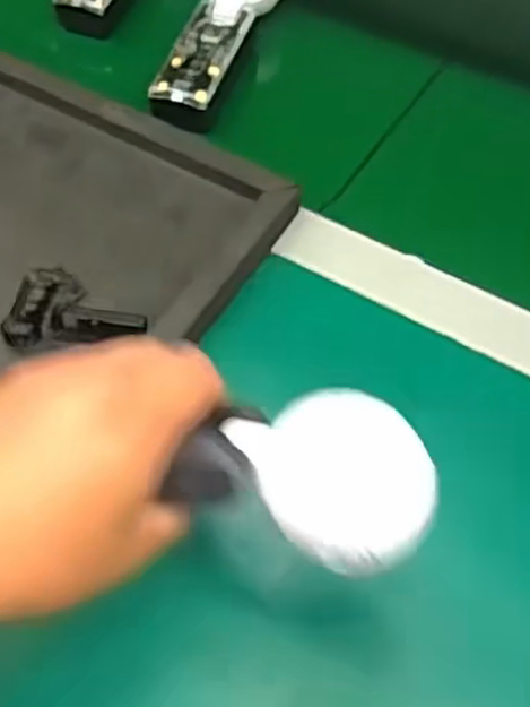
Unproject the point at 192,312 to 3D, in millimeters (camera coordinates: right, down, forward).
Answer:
(-42, -23, 476)

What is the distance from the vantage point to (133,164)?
55.4 centimetres

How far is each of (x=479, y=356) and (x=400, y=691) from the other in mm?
195

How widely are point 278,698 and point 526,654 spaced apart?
4.75 inches

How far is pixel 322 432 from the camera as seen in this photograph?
1.069ft

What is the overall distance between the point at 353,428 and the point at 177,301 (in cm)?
18.8

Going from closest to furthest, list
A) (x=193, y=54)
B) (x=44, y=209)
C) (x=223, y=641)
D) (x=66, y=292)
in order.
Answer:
1. (x=223, y=641)
2. (x=66, y=292)
3. (x=44, y=209)
4. (x=193, y=54)

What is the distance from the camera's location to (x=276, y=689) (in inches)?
15.08

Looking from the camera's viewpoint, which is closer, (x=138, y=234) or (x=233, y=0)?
(x=138, y=234)

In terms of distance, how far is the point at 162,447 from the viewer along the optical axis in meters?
0.325

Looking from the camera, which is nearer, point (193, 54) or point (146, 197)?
point (146, 197)

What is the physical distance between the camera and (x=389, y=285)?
0.521 m

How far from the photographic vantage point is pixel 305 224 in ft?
1.788

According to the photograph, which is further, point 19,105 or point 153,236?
point 19,105

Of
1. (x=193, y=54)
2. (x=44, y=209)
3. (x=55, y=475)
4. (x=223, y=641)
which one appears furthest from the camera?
(x=193, y=54)

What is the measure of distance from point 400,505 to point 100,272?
26.5cm

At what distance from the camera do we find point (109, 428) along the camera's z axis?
31.5 cm

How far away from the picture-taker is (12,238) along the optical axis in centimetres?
53.3

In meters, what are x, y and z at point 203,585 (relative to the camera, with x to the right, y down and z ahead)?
(-0.029, 0.109, 0.395)

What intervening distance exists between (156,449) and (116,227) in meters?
0.240

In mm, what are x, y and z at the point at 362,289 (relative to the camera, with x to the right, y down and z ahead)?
(58, -39, 519)

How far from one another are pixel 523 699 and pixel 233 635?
13.6 centimetres

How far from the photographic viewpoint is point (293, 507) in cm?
32.0
